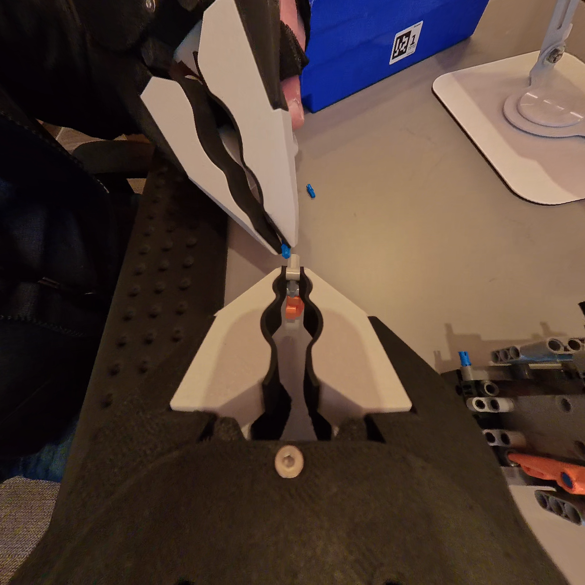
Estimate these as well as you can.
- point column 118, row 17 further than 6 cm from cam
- Yes.
